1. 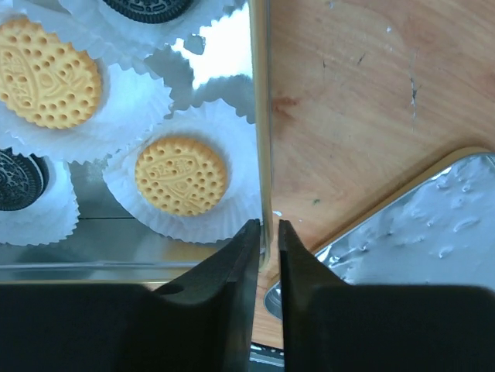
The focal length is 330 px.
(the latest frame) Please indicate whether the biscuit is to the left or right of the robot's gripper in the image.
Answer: left
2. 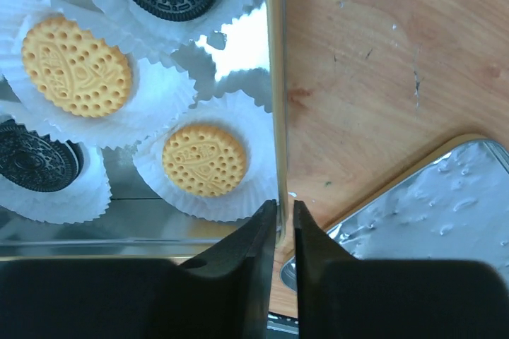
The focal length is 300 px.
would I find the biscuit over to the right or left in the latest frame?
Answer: left
